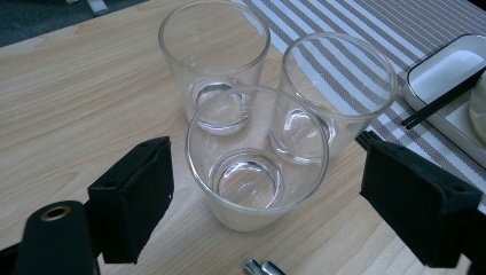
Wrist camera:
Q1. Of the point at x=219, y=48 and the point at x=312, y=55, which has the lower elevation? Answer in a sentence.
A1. The point at x=219, y=48 is lower.

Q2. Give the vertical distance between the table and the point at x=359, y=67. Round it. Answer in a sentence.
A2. It's 7 cm up.

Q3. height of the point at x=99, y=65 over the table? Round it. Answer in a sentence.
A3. It's 0 cm up.

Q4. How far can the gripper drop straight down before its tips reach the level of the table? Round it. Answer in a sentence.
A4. The drop is 9 cm.

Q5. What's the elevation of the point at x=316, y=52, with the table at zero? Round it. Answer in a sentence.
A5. It's 7 cm up.

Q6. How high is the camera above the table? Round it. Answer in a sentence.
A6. It's 20 cm up.

